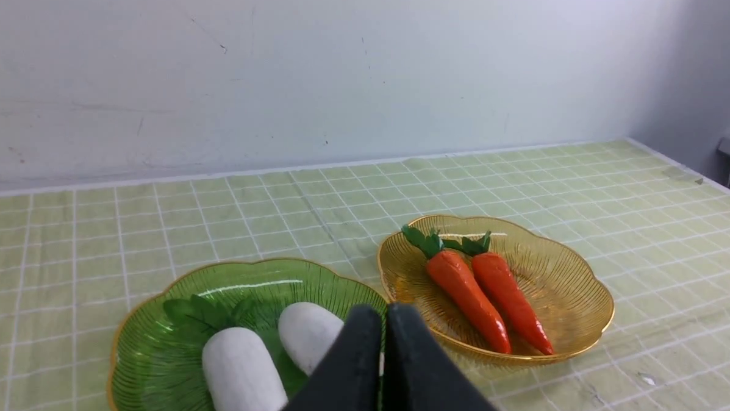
From where the picture was taken, the radishes near [239, 372] are about 425 mm away.
The distance from the camera to the spot at [390, 152] is 932 mm.
The camera sees the spot at [293, 294] at a depth of 558 mm.
The distance between the lens and the spot at [687, 91] is 1155 mm.
From where the picture was taken, the spot at [133, 264] is about 610 mm away.
The scene depth at the spot at [547, 391] is 511 mm.
